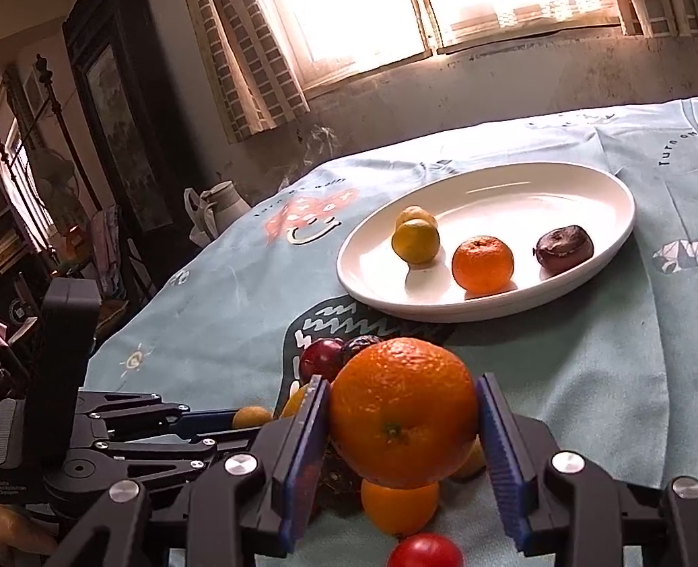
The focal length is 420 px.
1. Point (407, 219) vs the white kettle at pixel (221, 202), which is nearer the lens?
Going with point (407, 219).
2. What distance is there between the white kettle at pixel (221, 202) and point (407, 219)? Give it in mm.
It comes to 905mm.
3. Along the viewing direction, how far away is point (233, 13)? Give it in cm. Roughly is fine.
Approximately 110cm.
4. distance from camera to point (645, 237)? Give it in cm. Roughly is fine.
Roughly 24cm.
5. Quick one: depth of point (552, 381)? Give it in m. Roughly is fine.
Close to 0.20m.
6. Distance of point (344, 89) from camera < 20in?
no
